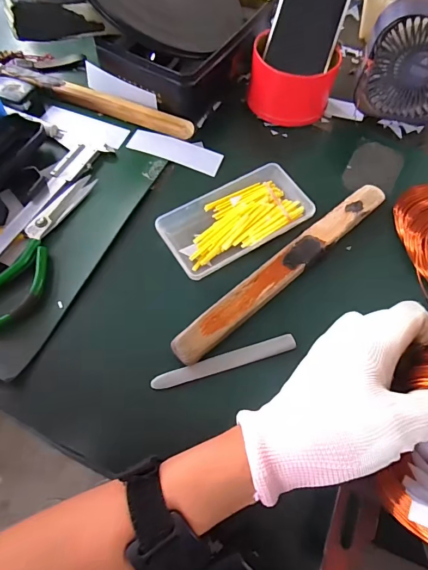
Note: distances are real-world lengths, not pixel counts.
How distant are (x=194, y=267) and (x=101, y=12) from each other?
28.2 cm

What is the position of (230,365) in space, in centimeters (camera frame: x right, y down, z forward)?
(1.4, 7.0, 32.7)

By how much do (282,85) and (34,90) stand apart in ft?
0.996

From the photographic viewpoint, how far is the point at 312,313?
343mm

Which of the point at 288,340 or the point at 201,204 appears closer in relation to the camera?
the point at 288,340

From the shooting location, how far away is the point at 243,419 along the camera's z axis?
0.234 m

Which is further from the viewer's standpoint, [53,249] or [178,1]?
[178,1]

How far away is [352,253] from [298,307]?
0.303 feet

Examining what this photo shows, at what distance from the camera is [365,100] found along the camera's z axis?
456mm

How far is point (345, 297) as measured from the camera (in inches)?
13.45

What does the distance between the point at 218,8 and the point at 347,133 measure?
212 mm

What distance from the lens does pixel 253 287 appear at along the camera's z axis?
345 millimetres

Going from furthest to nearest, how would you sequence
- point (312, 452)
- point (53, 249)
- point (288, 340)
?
1. point (53, 249)
2. point (288, 340)
3. point (312, 452)

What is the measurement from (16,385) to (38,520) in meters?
0.128

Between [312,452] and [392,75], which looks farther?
[392,75]

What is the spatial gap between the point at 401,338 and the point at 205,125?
1.178 feet

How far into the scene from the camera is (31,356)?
1.078ft

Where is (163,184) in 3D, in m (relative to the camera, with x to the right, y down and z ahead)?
(-0.058, -0.114, 0.424)

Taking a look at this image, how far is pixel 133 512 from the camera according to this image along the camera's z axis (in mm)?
209

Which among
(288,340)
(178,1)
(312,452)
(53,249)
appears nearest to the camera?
(312,452)

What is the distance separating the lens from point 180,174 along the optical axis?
43.0 cm

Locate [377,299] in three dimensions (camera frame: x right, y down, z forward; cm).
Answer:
(14.8, 1.4, 33.7)

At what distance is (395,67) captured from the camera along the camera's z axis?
44.6cm
